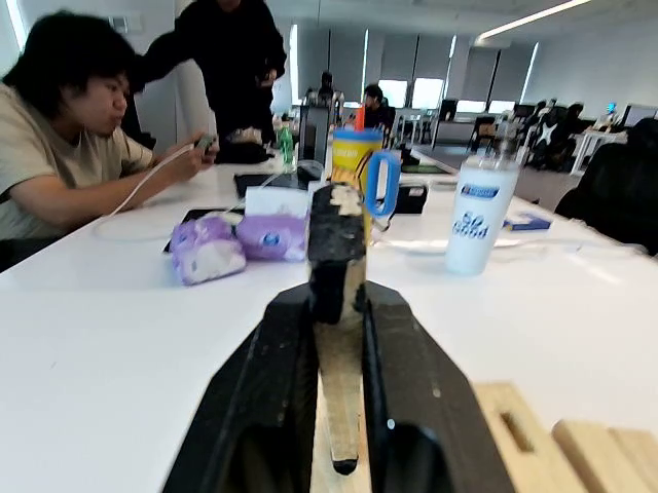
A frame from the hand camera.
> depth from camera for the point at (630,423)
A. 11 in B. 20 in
A.
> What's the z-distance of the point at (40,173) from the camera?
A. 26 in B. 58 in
A.
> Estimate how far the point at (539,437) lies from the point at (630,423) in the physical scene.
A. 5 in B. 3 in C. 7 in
A.
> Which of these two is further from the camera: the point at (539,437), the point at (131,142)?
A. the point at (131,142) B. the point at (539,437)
A.
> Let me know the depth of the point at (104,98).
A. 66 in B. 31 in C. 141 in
B.
